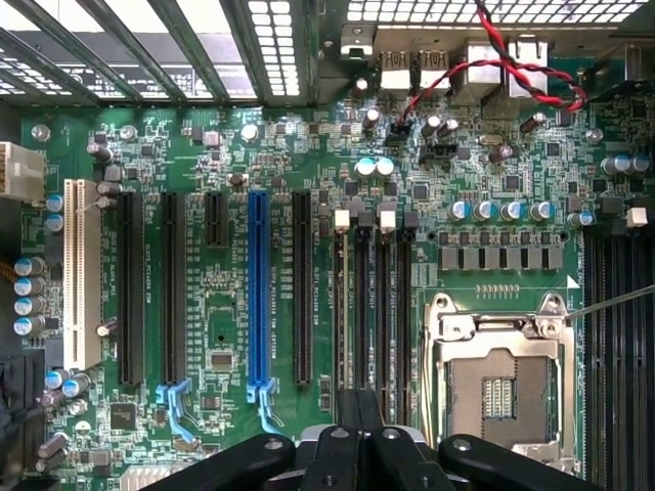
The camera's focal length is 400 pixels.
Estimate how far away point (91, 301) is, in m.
0.18
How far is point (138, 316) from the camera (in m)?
0.19
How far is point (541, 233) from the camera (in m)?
0.20
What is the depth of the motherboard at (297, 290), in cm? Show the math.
Actual span ≈ 27.1 cm
Opposite edges: (18, 300), (583, 280)
Apparent span = √((583 - 18)² + (300 - 280)²) = 565 px
Depth = focal length × actual span / apparent span = 400 × 27.1 / 565 = 19.2 cm
